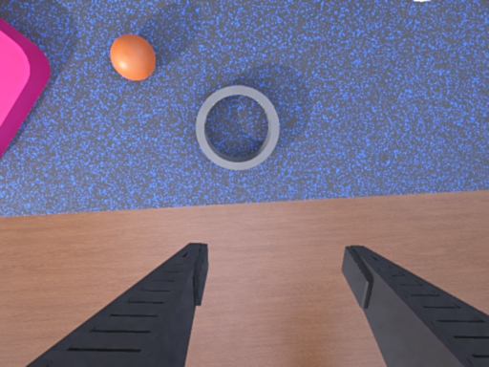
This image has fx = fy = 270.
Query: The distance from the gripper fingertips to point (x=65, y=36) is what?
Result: 33.5 centimetres
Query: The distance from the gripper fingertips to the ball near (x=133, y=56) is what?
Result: 25.4 centimetres
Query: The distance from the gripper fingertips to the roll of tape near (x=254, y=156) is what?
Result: 24.5 centimetres
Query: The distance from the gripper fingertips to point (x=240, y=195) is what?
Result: 27.4 centimetres
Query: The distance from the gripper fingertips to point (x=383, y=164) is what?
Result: 32.3 centimetres
